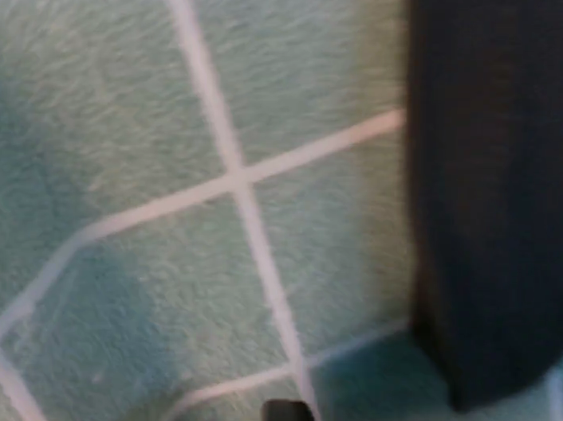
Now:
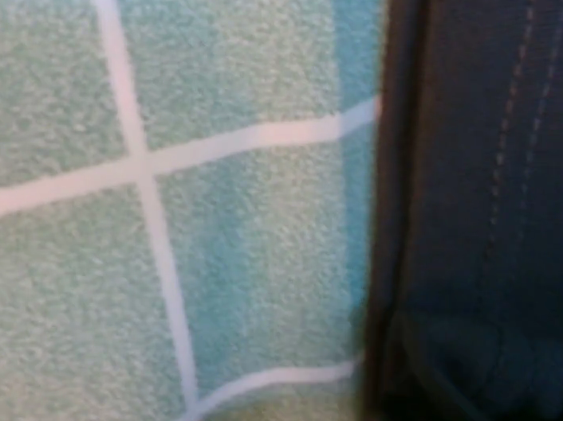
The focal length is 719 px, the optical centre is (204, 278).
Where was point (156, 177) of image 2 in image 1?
moved
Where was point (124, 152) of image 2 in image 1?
moved
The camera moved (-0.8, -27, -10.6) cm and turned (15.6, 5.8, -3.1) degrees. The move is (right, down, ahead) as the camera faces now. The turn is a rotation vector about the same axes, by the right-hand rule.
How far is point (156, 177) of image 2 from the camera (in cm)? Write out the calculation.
Match in image 1: it moved, so can't triangulate
Depth by eye ≈ 9.6 cm
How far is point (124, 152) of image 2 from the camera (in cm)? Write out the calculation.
Match in image 1: it moved, so can't triangulate
Depth by eye ≈ 9.4 cm
